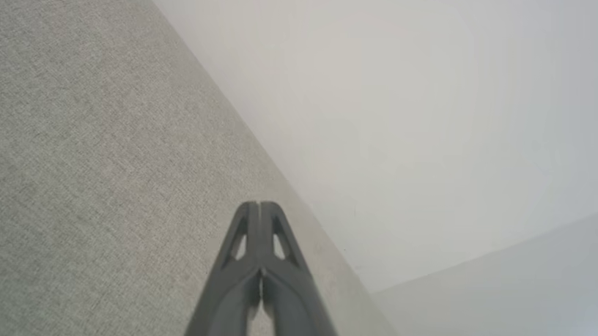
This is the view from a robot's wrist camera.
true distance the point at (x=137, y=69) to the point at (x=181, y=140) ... 3 inches
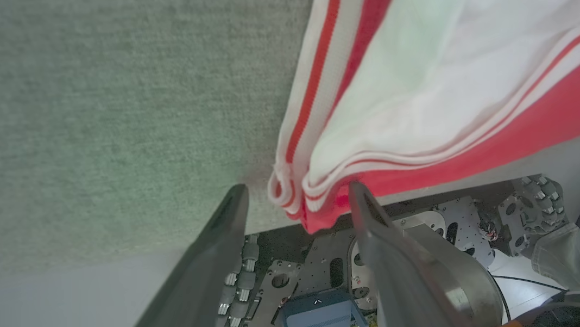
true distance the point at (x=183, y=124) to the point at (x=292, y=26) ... 2 inches
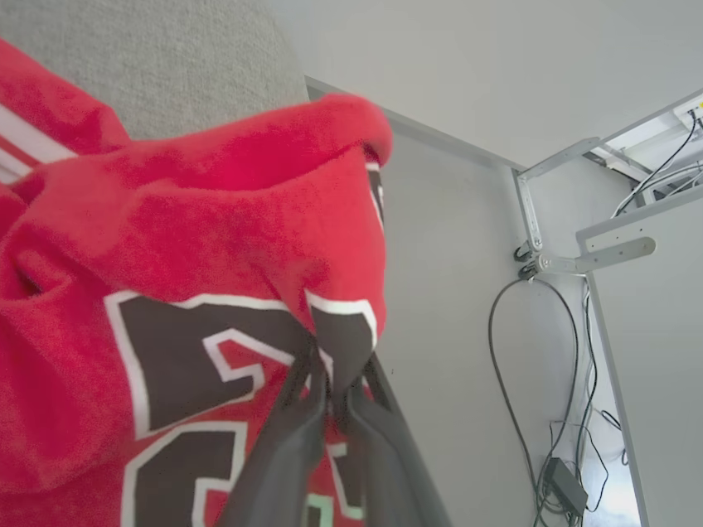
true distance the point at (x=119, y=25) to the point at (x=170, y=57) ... 1 inch
